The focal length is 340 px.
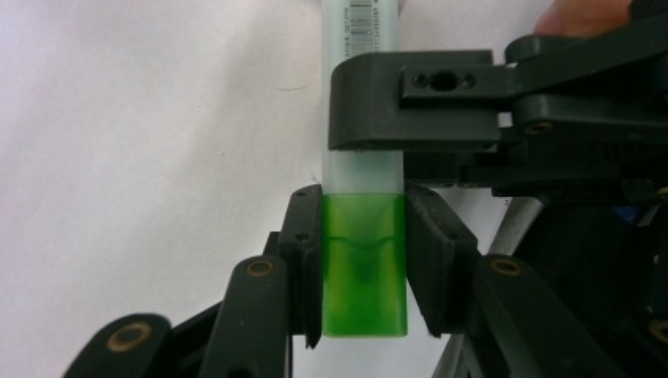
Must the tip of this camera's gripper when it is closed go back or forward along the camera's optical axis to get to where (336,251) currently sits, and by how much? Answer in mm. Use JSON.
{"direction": "back", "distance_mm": 31}

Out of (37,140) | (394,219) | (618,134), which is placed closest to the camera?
(618,134)

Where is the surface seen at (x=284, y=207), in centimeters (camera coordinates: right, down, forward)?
(-2.4, 0.8, 16.3)

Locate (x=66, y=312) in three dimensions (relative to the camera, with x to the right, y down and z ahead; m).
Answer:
(-0.113, 0.052, 0.143)

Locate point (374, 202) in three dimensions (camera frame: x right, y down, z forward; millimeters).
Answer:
(10, 3, 84)

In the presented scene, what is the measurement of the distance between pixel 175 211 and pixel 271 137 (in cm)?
5.5

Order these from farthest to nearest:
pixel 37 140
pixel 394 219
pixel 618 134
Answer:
pixel 37 140 → pixel 394 219 → pixel 618 134

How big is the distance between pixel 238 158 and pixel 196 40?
0.059m

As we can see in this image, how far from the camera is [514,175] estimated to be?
0.322 ft

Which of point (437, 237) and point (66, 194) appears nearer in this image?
point (437, 237)

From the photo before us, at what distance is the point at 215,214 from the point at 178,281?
0.109 ft

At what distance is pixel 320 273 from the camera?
71 millimetres

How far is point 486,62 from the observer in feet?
0.220

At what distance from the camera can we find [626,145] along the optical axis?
9.8 centimetres

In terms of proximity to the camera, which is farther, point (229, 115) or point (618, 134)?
point (229, 115)

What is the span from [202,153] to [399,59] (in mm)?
115

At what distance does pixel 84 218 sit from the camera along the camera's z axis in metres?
0.146

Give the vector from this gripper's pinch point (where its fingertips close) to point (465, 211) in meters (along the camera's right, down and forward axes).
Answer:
(0.060, 0.004, 0.068)

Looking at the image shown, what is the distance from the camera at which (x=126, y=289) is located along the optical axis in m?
0.148

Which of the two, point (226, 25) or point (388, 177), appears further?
point (226, 25)

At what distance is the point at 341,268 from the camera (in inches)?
3.20

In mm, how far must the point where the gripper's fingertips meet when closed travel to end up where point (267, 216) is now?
63

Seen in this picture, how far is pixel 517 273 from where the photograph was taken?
0.209 ft

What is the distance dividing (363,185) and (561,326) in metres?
0.049

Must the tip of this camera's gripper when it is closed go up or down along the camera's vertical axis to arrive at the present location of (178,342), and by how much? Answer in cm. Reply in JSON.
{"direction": "down", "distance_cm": 2.0}

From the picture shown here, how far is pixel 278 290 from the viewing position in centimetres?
6.1
